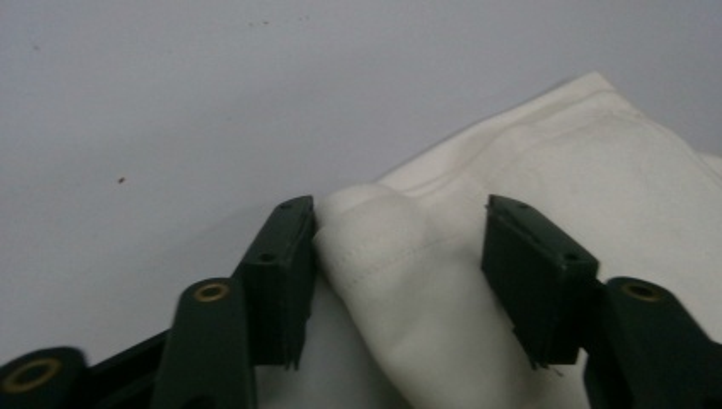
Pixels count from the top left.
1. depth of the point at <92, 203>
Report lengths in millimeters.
Approximately 107 millimeters
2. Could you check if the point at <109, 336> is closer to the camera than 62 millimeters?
No
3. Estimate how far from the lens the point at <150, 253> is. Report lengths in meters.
Approximately 0.103 meters
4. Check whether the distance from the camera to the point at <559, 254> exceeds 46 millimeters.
Yes
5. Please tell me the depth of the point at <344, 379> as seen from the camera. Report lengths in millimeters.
Approximately 96 millimeters
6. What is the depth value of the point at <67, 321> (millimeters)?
Approximately 92 millimeters
